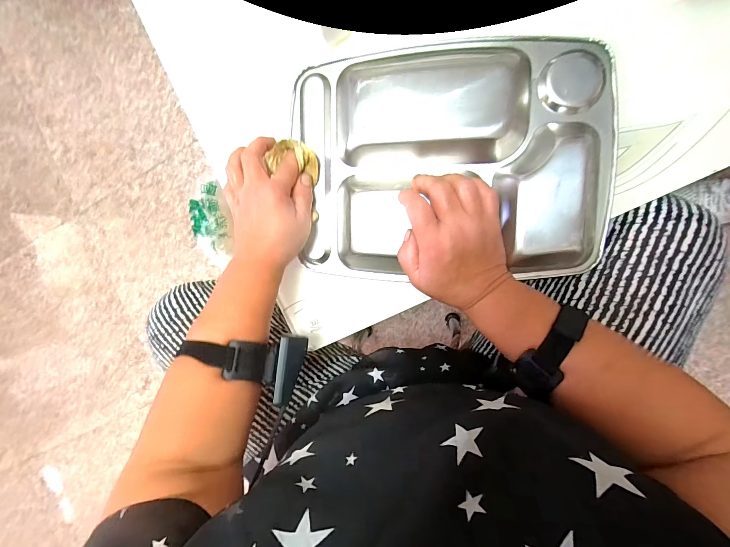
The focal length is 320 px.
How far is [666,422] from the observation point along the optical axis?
227mm

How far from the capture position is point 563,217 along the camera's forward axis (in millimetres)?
318

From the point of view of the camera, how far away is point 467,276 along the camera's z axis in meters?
0.306

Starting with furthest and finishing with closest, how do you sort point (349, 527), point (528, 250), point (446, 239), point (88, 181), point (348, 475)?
point (88, 181) > point (528, 250) > point (446, 239) > point (348, 475) > point (349, 527)

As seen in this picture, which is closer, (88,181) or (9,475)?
(88,181)

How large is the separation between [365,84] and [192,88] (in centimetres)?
22.9

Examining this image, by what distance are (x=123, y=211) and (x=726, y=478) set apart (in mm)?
1160

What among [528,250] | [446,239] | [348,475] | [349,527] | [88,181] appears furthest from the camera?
[88,181]

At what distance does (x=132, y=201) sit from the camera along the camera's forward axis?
0.881 meters

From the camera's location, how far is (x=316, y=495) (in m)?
0.208

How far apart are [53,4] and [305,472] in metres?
1.309

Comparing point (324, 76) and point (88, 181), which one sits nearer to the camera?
point (324, 76)

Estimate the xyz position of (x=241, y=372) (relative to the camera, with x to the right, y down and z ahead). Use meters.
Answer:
(-0.112, 0.090, 0.294)

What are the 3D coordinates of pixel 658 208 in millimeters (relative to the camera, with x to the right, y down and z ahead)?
(291, -64, 321)

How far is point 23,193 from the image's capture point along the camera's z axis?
925mm

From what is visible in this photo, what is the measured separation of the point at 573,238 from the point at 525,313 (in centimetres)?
9.7

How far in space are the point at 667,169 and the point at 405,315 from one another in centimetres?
55.7

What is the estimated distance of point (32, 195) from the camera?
0.925 meters

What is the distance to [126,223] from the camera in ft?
2.921

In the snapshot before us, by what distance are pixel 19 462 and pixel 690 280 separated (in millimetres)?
1631

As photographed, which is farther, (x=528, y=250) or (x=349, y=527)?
(x=528, y=250)

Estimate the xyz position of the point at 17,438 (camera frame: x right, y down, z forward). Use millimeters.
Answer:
(-1058, 503, 985)

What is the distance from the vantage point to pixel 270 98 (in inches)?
18.00
